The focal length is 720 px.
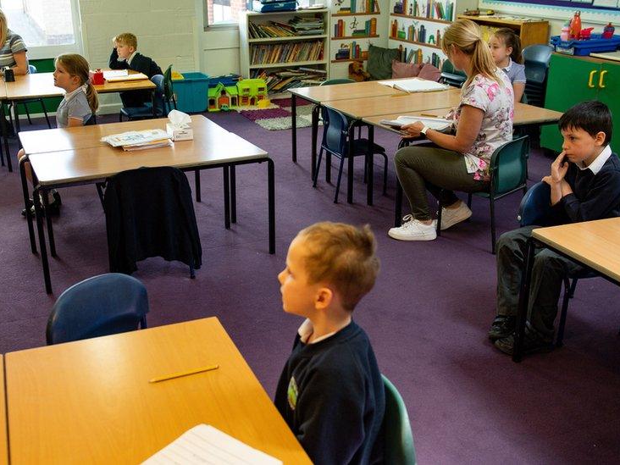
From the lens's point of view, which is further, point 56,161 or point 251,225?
point 251,225

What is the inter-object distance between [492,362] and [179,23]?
240 inches

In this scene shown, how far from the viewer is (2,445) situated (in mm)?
1584

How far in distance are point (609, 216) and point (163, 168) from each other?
2074mm

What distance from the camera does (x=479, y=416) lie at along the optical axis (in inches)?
112

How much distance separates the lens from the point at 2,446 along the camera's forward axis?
158cm

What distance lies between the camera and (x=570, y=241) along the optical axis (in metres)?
2.71

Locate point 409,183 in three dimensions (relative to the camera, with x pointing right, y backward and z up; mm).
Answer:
(617, -4499, 306)

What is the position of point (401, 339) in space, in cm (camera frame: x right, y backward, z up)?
(43, -338, -50)

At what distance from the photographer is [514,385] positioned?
9.97 ft

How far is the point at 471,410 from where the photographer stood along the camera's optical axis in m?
2.87

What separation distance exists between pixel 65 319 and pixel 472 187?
2.78 metres

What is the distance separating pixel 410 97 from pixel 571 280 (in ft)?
6.69

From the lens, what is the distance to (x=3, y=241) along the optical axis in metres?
4.45

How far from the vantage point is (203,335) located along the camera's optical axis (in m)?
2.05

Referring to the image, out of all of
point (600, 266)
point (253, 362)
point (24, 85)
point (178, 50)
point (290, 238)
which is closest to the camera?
point (600, 266)

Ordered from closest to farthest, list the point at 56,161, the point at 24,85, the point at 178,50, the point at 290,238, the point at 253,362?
the point at 253,362
the point at 56,161
the point at 290,238
the point at 24,85
the point at 178,50

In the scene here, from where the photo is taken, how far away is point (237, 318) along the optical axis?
3540 millimetres

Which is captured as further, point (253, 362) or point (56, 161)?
point (56, 161)

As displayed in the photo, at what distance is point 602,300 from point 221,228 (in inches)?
91.2

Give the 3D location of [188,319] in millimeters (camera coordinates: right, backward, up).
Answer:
(-605, -3550, -434)

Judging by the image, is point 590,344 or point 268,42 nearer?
point 590,344

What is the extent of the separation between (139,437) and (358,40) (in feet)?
26.3
